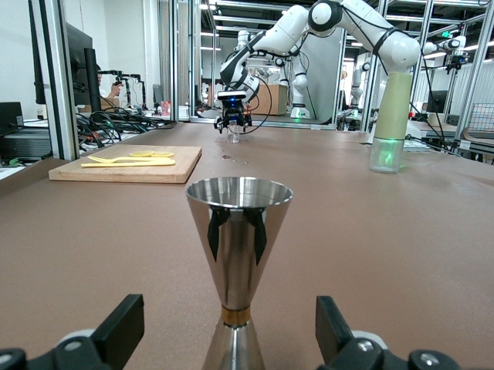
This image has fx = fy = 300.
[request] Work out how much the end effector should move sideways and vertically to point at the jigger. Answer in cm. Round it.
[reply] Right 1 cm / up 6 cm
